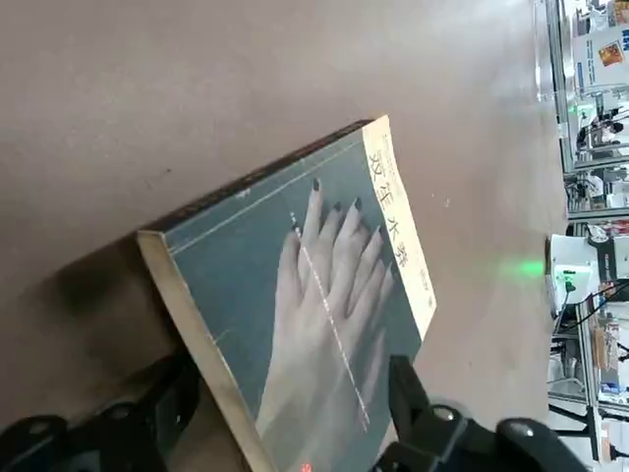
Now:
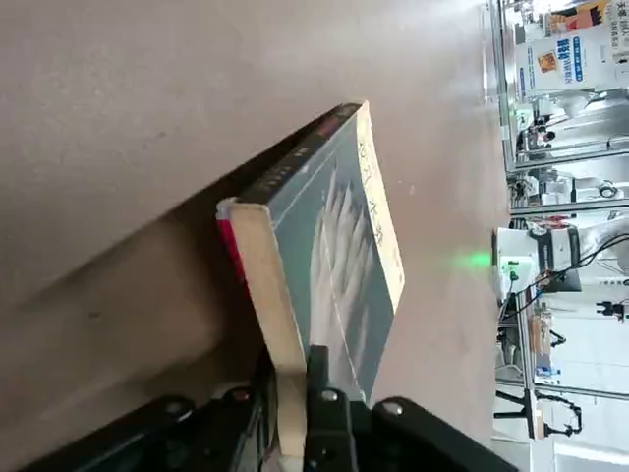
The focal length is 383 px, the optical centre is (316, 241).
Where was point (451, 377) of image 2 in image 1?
[493, 397]
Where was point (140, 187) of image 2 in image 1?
[141, 227]
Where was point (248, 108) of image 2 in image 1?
[259, 137]
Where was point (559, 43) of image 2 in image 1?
[624, 33]
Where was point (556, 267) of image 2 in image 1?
[621, 277]
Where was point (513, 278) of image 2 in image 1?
[569, 289]
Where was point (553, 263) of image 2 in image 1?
[616, 273]
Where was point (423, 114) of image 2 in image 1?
[461, 121]
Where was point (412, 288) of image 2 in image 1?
[446, 306]
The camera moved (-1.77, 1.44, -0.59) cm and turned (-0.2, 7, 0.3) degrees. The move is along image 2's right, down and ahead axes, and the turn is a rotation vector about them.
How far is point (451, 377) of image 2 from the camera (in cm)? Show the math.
Same point in image 1: (493, 397)
Lens distortion: small
Corrected for the turn = (493, 397) rotated by (0.2, -7, -0.3) degrees = (440, 387)
Parallax in x = 440 - 451 = -11 px
Pixels from centre = 440 - 316 = 124 px
Depth = (focal length · move right - pixels from centre · move ahead) / parallax = (383 · (-1.77) - 124 · (-0.59)) / (-11) = (-677.91 - (-73.16)) / (-11) = -604.75 / (-11) = 55.0 cm
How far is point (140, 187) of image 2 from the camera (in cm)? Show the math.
Same point in image 1: (141, 227)
Lens distortion: small
Corrected for the turn = (141, 227) rotated by (0.2, -7, -0.3) degrees = (81, 226)
Parallax in x = 81 - 140 = -59 px
Pixels from centre = 81 - 316 = -235 px
Depth = (focal length · move right - pixels from centre · move ahead) / parallax = (383 · (-1.77) - (-235) · (-0.59)) / (-59) = (-677.91 - 138.65) / (-59) = -816.56 / (-59) = 13.8 cm
